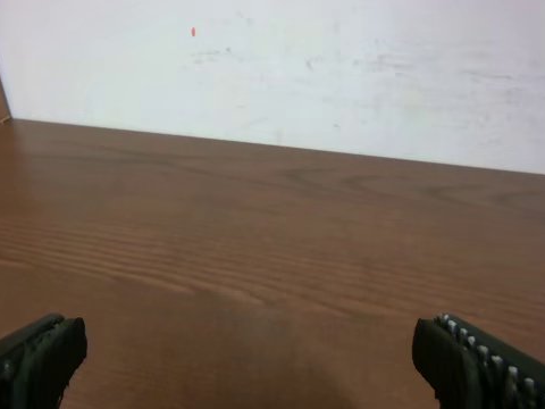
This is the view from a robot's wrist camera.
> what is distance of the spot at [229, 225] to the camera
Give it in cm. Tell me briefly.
Estimated at 41.7 cm.
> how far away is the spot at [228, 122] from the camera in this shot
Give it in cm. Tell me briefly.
I'd say 60.8 cm.
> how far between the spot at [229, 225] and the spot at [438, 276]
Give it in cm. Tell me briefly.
22.2 cm
